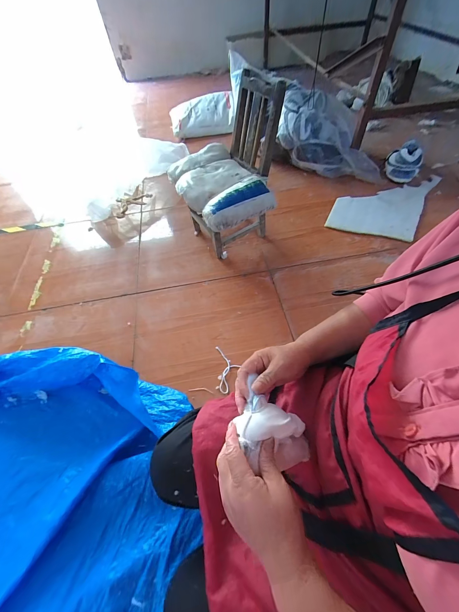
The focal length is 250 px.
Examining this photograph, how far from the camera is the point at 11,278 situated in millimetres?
1181

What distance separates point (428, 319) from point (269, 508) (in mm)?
247

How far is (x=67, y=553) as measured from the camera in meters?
0.628

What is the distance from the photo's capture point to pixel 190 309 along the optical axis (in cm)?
104.1

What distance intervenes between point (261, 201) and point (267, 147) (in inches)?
8.41

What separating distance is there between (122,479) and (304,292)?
0.877 m

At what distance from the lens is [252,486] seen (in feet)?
0.915

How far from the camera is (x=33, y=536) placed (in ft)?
2.166

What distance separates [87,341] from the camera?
0.973 meters

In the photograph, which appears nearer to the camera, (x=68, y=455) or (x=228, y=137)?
(x=68, y=455)

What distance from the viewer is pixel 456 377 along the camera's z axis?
18.6 cm

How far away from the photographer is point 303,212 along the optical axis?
1.327 m

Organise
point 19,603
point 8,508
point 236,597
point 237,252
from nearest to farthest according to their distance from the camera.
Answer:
point 236,597 → point 19,603 → point 8,508 → point 237,252

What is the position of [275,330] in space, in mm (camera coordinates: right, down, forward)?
(173, 94, 963)

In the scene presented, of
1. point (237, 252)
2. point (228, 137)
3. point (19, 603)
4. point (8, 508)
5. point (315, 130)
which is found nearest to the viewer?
point (19, 603)

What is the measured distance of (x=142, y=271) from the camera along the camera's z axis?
1.162 metres

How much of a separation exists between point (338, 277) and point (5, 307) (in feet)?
4.729

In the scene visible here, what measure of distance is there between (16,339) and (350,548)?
1.228 m

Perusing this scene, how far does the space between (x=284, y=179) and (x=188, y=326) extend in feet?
3.563

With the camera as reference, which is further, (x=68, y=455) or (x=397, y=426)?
(x=68, y=455)

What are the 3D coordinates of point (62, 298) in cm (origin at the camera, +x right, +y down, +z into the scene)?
(-72.7, -3.1, 110.4)

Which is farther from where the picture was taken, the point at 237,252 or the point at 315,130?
the point at 315,130

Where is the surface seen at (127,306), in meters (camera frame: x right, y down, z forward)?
(-0.431, 0.002, 1.071)
